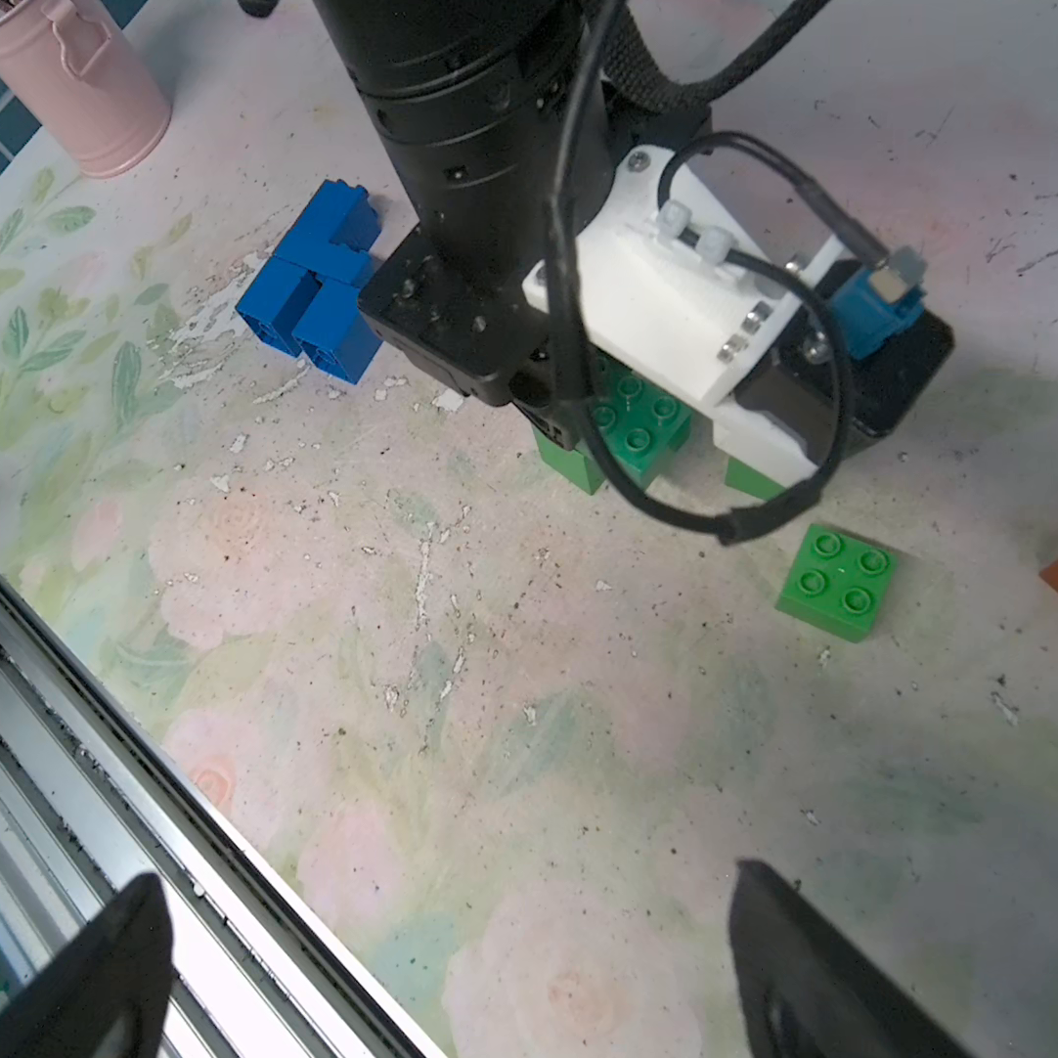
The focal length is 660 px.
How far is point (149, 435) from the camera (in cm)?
42.0
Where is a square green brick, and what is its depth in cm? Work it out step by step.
Location: (844, 572)
Endpoints: (819, 626), (856, 539)
Size in pixels = √((856 - 819)² + (626 - 539)²) = 95 px
Actual size ≈ 3.5 cm
Depth = focal length · actual size / size in pixels = 660 · 3.5 / 95 = 24.3 cm
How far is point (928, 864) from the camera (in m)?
0.23
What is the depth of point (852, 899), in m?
0.23
